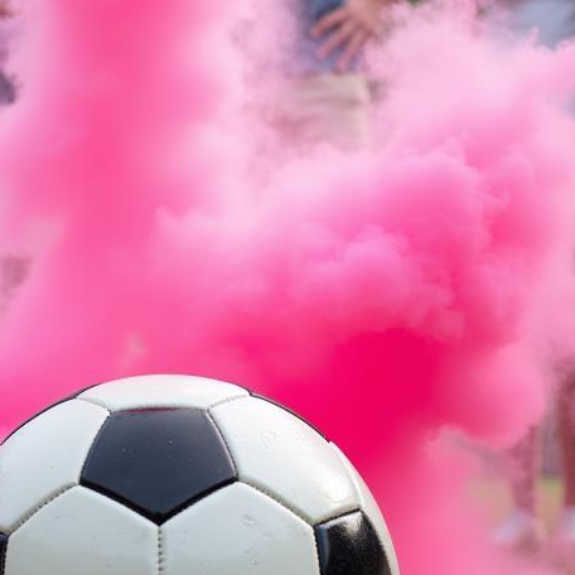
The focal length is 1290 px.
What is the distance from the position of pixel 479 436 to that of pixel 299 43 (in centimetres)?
176

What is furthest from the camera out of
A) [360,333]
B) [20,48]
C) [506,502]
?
[506,502]

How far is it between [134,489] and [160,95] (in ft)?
4.18

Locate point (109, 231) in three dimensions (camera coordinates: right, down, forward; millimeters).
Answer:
(-399, -126, 2877)

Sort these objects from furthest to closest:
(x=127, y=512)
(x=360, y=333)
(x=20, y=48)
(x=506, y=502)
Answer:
(x=506, y=502) > (x=20, y=48) > (x=360, y=333) > (x=127, y=512)

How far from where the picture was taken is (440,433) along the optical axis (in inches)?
107

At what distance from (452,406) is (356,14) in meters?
1.82

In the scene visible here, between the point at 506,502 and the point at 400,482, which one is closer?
the point at 400,482

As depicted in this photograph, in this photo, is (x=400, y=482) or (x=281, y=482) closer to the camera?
(x=281, y=482)

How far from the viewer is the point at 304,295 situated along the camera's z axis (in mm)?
2527

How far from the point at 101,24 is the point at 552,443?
3.18 meters

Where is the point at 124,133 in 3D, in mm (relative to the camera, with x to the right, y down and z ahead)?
(-364, -344, 2878)

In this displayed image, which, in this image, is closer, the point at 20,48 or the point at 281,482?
the point at 281,482

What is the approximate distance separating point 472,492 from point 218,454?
119 centimetres

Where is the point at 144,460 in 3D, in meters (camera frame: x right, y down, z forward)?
(-0.21, 0.26, 1.88)

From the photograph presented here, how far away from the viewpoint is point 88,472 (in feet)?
6.18

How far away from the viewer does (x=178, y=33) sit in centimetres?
291

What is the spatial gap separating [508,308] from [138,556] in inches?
41.9

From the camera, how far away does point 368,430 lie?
2.66 metres

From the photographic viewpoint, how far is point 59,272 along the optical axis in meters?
2.91

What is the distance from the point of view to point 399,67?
3.01m

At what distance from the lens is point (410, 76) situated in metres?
2.95

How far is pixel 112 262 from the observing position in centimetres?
284
